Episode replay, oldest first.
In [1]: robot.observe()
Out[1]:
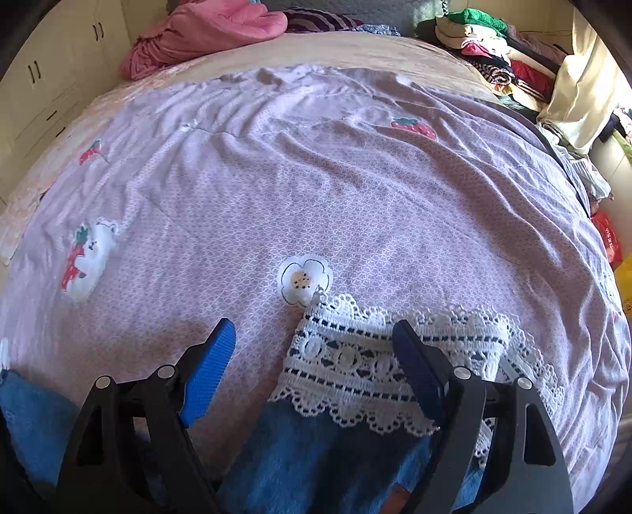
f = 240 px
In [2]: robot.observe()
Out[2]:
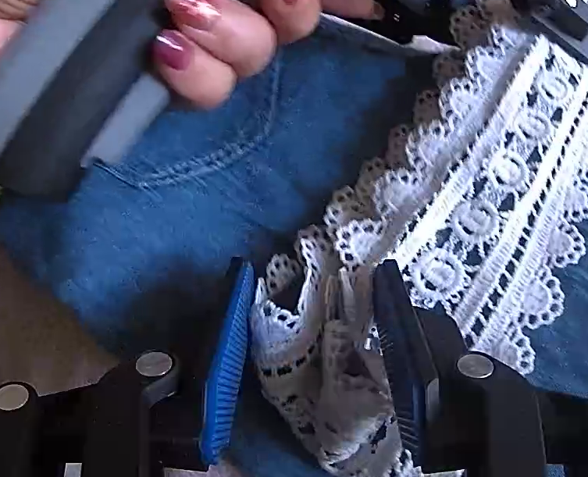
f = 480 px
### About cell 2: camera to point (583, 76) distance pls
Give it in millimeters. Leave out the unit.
154

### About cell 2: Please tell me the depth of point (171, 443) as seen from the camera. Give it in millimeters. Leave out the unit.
70

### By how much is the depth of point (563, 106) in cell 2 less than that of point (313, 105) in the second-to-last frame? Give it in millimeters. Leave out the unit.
128

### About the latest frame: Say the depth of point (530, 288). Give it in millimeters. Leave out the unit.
132

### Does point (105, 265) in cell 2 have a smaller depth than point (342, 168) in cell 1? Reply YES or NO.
YES

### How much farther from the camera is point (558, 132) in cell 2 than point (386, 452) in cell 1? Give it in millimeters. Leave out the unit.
66

